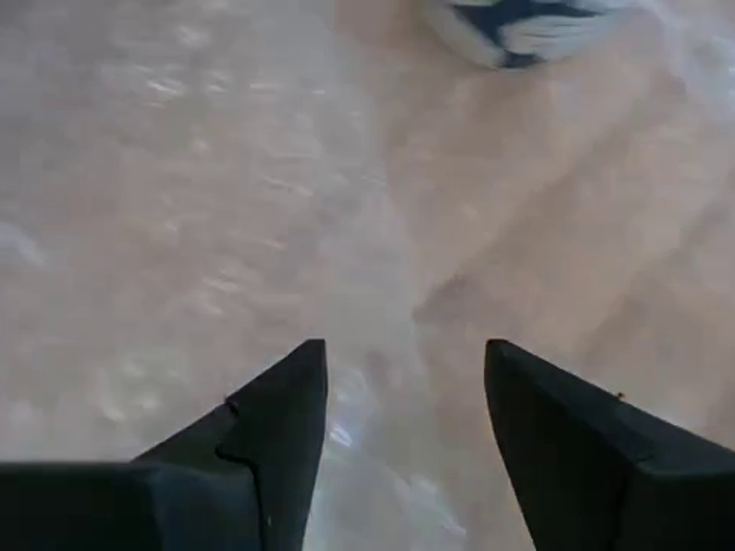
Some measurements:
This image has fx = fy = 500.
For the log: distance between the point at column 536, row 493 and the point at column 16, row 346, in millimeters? They're about 134 millimeters apart.
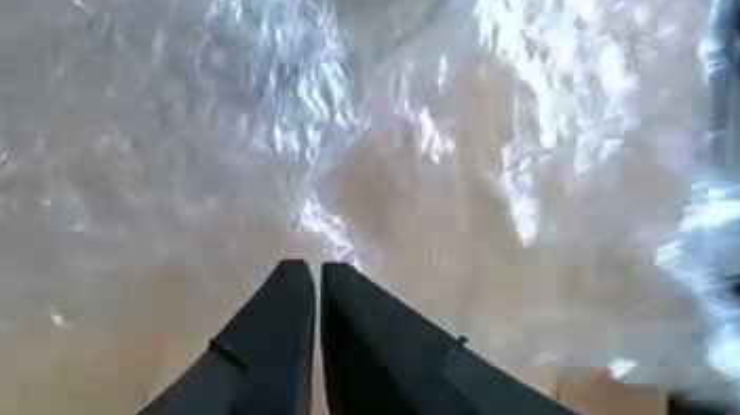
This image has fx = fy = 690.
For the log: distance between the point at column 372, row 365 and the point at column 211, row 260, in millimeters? They're about 139 millimeters apart.
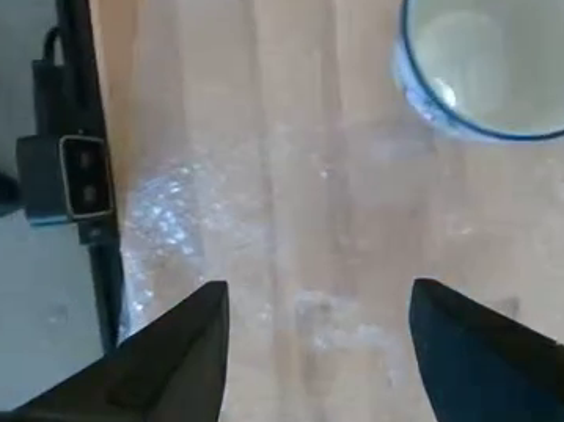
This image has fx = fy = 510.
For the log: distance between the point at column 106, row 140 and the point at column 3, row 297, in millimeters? They're about 1027 millimeters apart.
